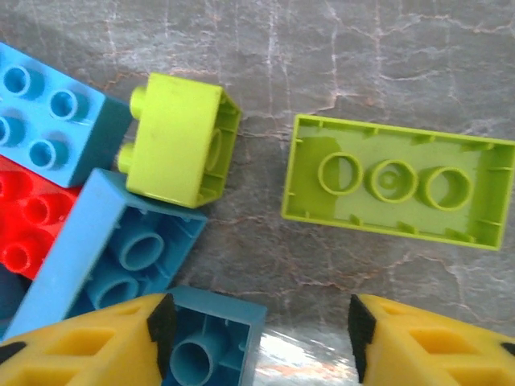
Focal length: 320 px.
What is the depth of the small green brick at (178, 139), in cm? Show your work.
Real span ≈ 3.1 cm
Edge pixels: (165, 201), (191, 81)
Apparent span = √((191 - 165)² + (201 - 81)²) = 123 px
Distance from the camera = focal length · real span / apparent span = 320 · 3.1 / 123 = 8.1 cm
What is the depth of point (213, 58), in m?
0.109
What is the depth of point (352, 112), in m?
0.105
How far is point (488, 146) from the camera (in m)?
0.089
